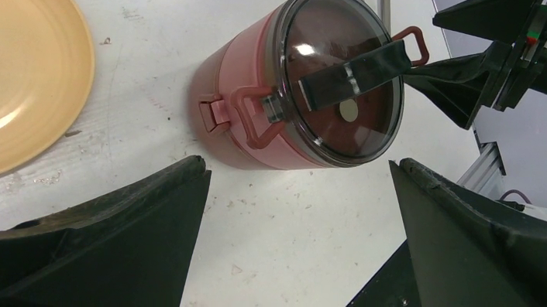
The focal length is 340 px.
Toward which side of the frame must the yellow plate @ (39, 46) be moved to get to the lid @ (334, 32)? Say left or right.
right
Would the gripper's fingertips pass the yellow plate @ (39, 46) on a forward move of 30 centimeters? Answer yes or no.
yes
